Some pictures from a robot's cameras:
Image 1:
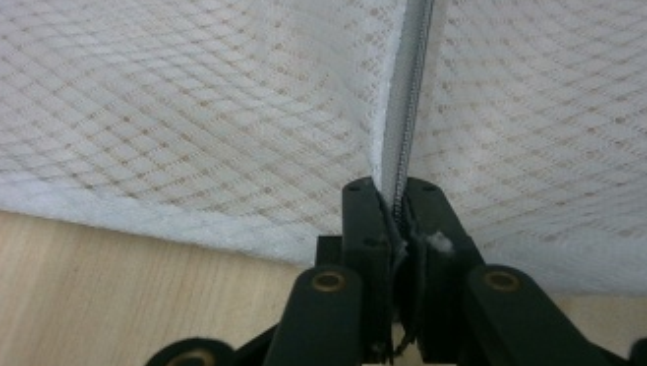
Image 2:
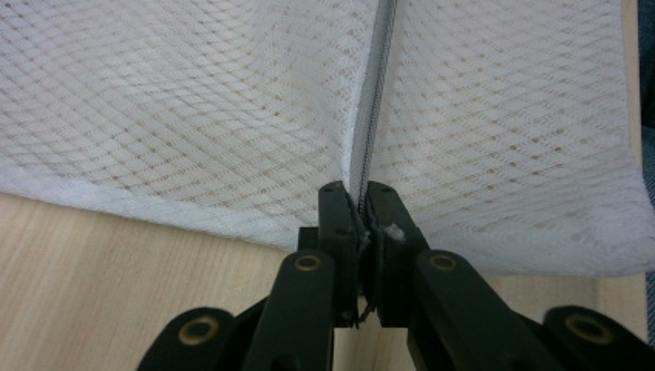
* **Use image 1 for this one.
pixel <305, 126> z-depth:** 13.5 centimetres
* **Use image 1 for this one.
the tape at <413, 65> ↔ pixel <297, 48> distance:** 3.9 centimetres
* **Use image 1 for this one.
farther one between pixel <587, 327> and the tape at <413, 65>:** the tape at <413, 65>
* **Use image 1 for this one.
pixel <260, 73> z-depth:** 14.4 centimetres
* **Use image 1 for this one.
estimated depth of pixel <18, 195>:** 14.3 centimetres
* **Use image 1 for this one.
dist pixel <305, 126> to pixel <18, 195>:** 9.5 centimetres
